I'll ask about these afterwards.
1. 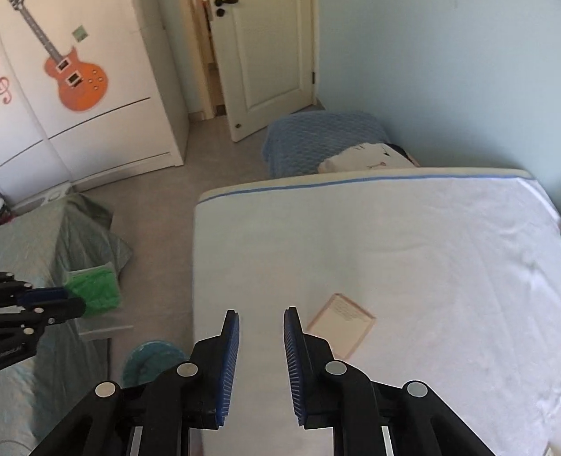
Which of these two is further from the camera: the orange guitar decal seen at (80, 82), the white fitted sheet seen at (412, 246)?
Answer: The orange guitar decal.
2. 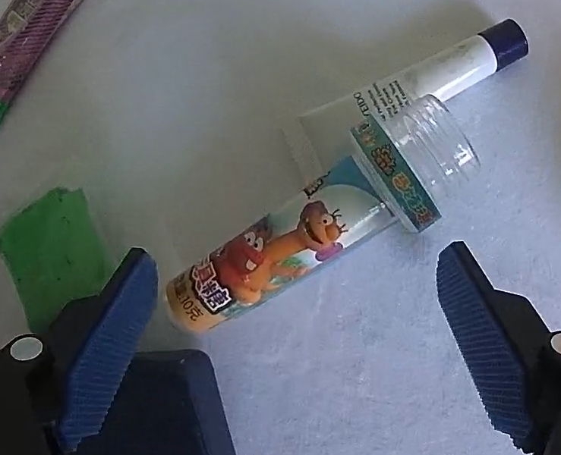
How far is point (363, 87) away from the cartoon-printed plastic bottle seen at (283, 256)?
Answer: 5.5 cm.
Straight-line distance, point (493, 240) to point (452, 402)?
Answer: 4.9 cm.
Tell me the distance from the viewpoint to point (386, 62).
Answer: 13.8 cm.
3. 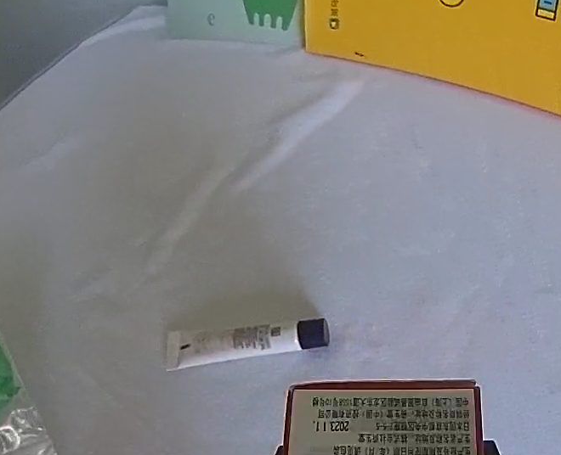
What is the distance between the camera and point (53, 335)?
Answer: 28.1 cm.
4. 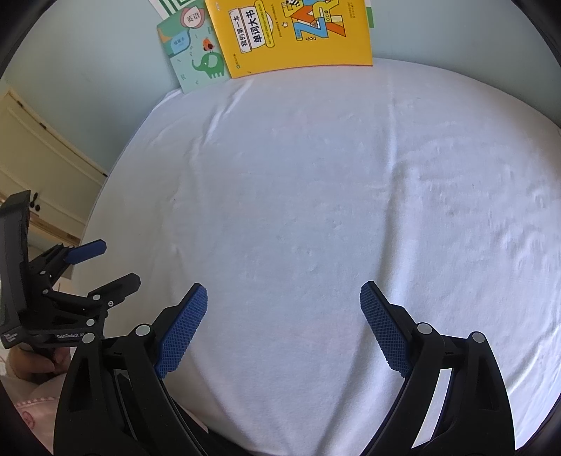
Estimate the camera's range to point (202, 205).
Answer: 28.7 cm.
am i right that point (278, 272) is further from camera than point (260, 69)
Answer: No.
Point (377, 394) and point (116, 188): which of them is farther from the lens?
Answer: Point (116, 188).
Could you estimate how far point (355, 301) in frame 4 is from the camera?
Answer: 18.7 cm.
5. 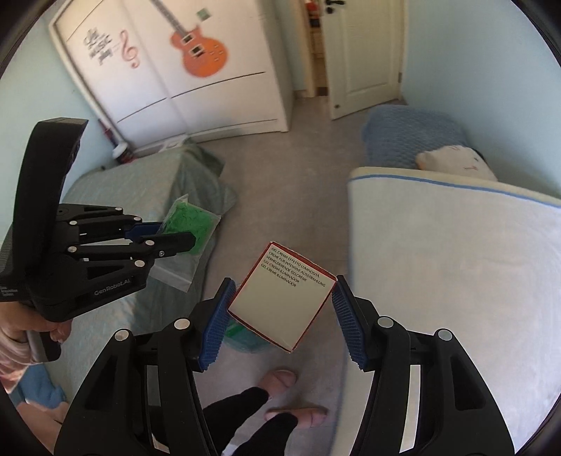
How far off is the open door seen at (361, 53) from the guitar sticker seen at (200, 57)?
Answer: 109.1 cm.
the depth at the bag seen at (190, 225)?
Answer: 18.3 cm.
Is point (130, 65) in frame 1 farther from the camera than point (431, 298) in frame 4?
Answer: Yes.
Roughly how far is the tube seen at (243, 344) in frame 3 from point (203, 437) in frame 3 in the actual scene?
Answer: 4.7 cm.
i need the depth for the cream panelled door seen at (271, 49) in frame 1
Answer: 143.1 cm.
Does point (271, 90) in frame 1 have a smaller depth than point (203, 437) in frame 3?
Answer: No.
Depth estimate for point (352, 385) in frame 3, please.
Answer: 10.0 cm.
